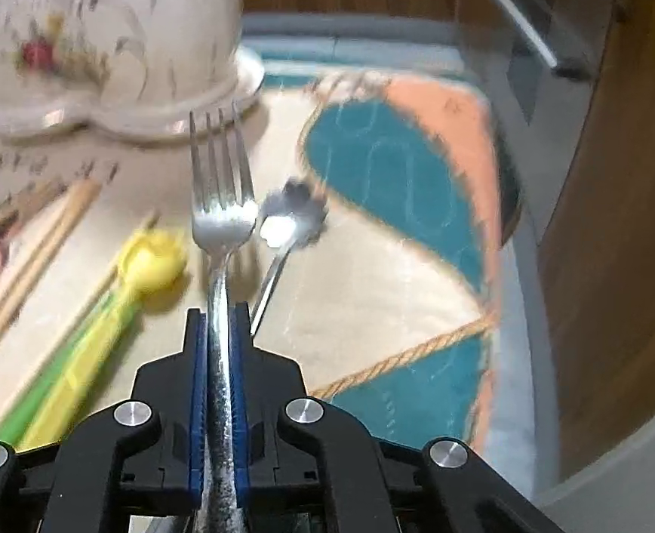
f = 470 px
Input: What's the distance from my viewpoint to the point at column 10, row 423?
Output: 4.7 inches
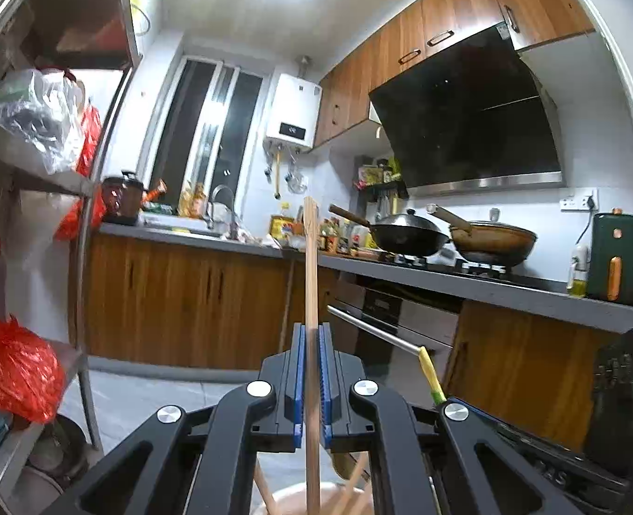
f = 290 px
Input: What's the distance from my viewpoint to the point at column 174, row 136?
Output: 72.1 inches
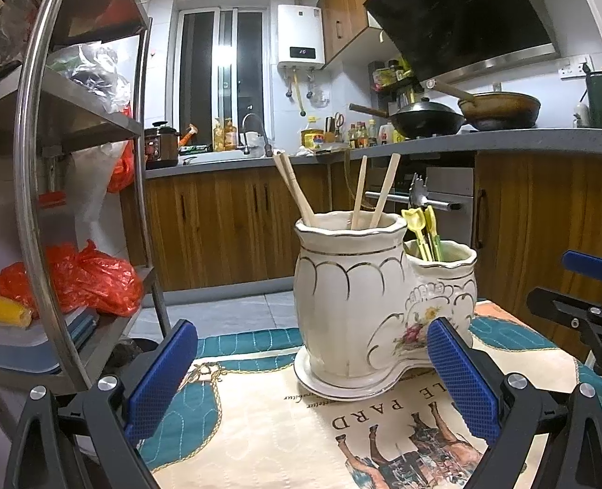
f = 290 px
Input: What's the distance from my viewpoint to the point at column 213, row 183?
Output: 58.0 inches
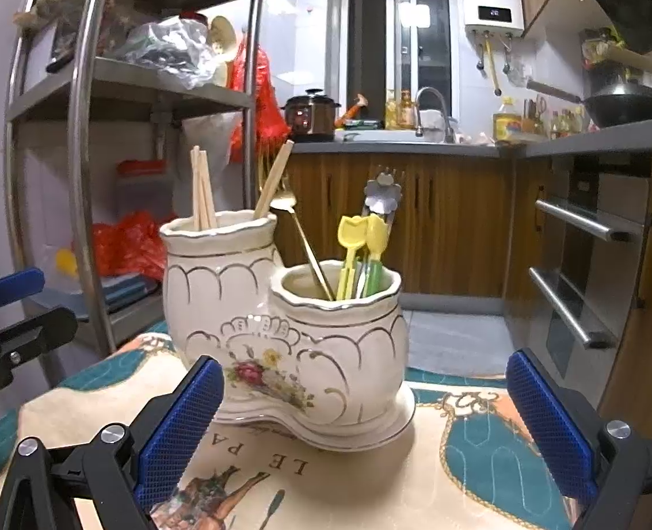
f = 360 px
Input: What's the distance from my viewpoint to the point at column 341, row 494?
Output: 7.4 inches
